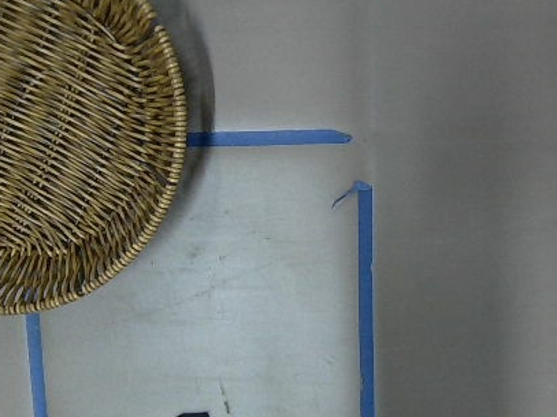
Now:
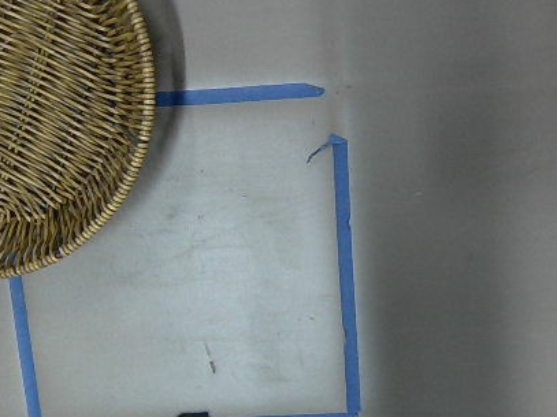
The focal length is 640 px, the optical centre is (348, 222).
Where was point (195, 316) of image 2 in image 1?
[211, 356]
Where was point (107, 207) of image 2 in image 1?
[132, 246]
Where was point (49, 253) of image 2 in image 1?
[71, 290]
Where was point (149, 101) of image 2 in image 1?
[180, 144]
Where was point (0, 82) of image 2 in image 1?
[29, 117]
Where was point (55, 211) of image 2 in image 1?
[77, 246]
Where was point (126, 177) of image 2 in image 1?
[153, 217]
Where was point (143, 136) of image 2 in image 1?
[172, 178]
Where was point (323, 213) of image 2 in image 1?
[345, 258]
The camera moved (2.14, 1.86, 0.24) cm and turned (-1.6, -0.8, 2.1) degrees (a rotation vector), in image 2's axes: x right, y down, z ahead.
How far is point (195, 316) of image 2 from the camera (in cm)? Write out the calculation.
Match in image 1: (211, 356)
Lens distortion: small
With the camera's turn undone = (211, 356) rotated by (1.6, 0.8, -2.1) degrees = (226, 342)
Shift in x = 226 - 195 = 31 px
Pixels from centre = 226 - 348 = -122 px
Depth = (focal length · move right - pixels from centre · move ahead) / shift = (640 · 2.14 - (-122) · 0.24) / 31 = (1369.6 - (-29.28)) / 31 = 1398.88 / 31 = 45.1 cm
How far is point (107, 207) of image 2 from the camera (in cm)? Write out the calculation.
Match in image 1: (132, 246)
Lens distortion: small
With the camera's turn undone = (132, 246) rotated by (1.6, 0.8, -2.1) degrees = (143, 236)
Shift in x = 143 - 107 = 36 px
Pixels from centre = 143 - 348 = -205 px
Depth = (focal length · move right - pixels from centre · move ahead) / shift = (640 · 2.14 - (-205) · 0.24) / 36 = (1369.6 - (-49.2)) / 36 = 1418.8 / 36 = 39.4 cm
